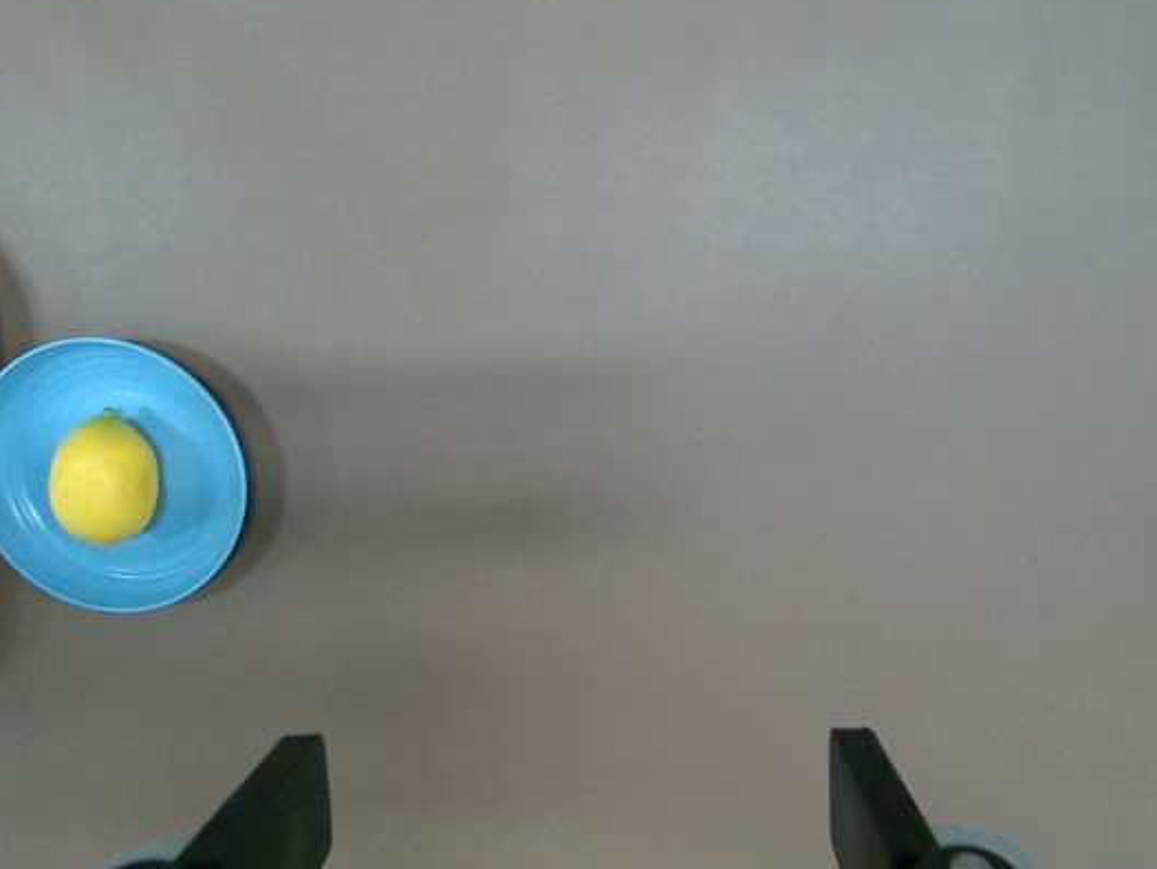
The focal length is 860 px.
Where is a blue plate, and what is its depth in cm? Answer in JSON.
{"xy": [67, 382], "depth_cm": 59.1}
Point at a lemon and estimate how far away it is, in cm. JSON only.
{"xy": [106, 462], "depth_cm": 55.6}
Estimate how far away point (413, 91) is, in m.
0.562
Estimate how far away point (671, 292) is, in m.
0.583
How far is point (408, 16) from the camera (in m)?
0.553
